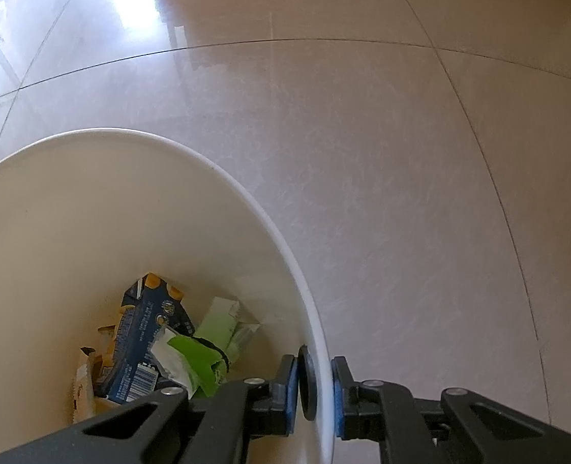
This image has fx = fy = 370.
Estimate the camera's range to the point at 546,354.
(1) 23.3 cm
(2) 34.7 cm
(2) 34.7 cm
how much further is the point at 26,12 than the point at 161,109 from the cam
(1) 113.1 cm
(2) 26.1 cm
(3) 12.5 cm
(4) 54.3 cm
(3) 12.5 cm
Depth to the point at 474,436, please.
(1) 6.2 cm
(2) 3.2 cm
(1) 6.2 cm
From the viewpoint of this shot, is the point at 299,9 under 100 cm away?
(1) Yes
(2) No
(1) Yes
